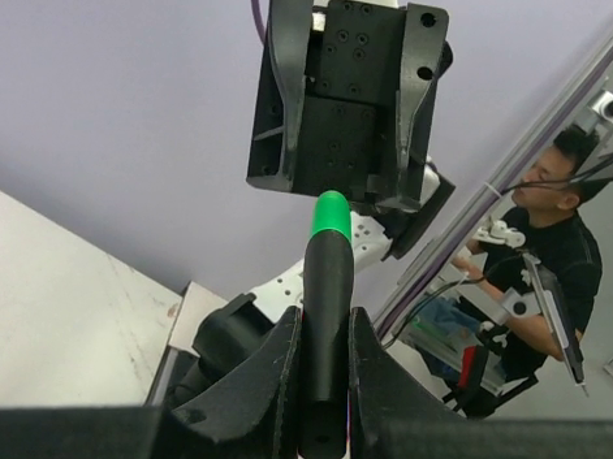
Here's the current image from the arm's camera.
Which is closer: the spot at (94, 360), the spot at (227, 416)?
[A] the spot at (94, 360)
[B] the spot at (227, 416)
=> B
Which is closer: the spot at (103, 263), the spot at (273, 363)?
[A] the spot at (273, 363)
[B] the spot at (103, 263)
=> A
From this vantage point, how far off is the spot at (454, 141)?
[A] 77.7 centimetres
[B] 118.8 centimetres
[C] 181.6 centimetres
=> A
